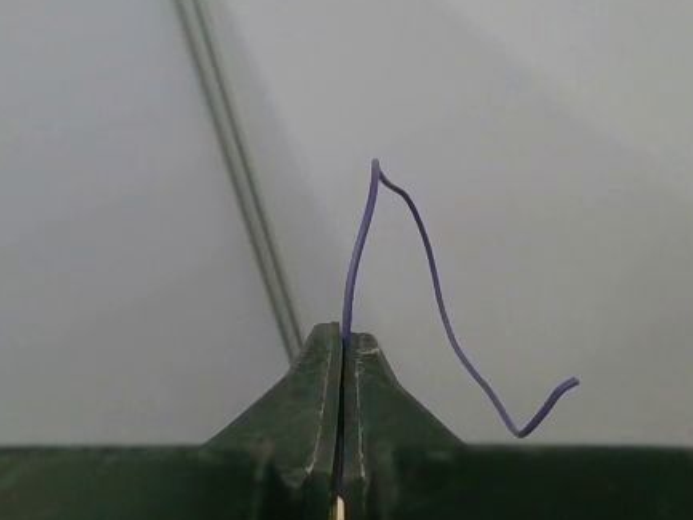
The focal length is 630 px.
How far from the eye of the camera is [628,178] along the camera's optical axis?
0.55 meters

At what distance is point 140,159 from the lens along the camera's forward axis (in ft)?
2.56

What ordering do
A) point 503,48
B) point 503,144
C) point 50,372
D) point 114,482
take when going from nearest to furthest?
point 114,482 → point 503,48 → point 503,144 → point 50,372

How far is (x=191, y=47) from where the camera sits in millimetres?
808

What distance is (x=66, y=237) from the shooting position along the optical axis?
0.73 m

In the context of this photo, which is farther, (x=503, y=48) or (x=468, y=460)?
(x=503, y=48)

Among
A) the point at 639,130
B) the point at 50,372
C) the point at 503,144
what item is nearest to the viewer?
the point at 639,130

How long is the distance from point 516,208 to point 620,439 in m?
0.29

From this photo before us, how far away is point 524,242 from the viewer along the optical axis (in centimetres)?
64.8

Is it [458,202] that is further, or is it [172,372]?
[172,372]

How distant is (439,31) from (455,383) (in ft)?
1.46

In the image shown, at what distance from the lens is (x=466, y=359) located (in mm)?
786

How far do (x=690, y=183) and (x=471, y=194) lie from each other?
21.5 centimetres

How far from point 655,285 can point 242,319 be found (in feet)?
1.89

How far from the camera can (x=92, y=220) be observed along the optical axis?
745 mm

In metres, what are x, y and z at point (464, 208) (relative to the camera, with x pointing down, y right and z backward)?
(-0.055, 0.128, -0.678)

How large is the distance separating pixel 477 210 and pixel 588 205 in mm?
122

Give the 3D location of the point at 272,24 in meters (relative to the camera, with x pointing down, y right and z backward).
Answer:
(-0.274, -0.086, -0.734)

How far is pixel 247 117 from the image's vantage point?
0.84 m

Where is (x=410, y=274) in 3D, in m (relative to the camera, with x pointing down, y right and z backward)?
(0.018, 0.080, -0.781)

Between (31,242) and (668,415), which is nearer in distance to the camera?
(668,415)

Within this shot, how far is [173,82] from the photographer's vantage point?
799mm

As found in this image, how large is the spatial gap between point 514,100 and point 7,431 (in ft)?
2.15
